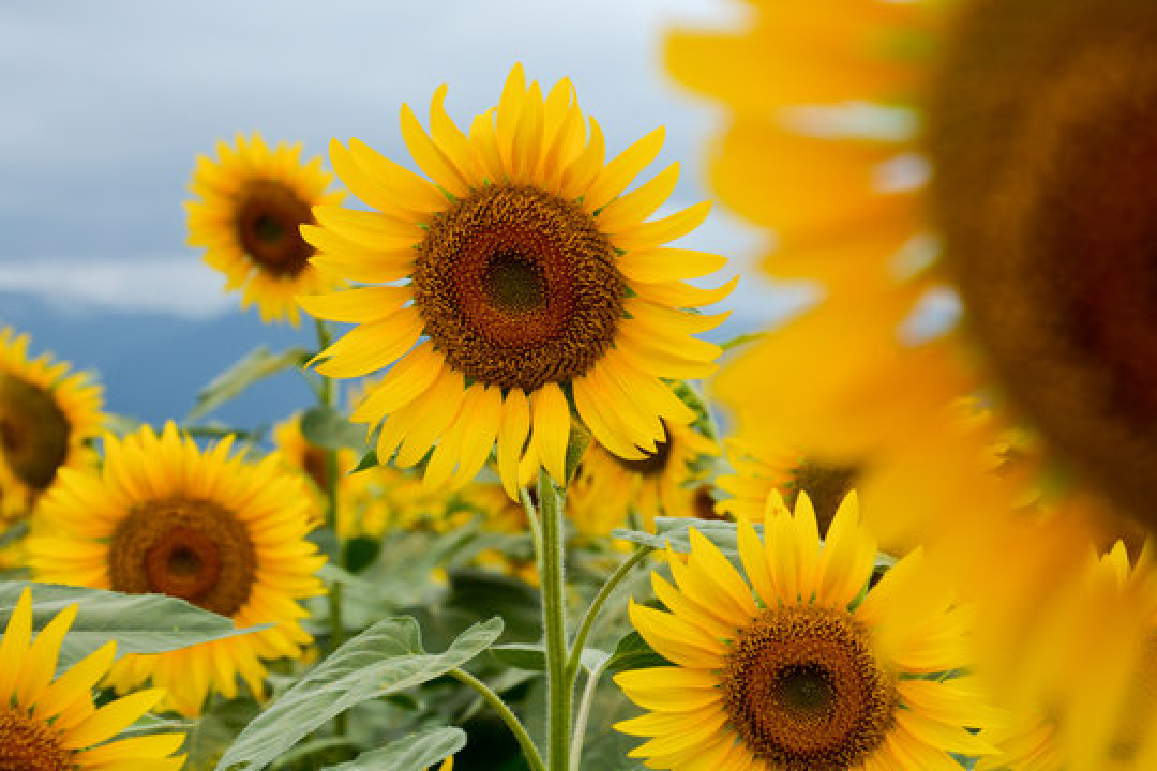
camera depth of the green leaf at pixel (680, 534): 0.85 m.
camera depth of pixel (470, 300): 0.88 m.
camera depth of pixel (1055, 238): 0.56 m.
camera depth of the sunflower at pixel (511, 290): 0.89 m.
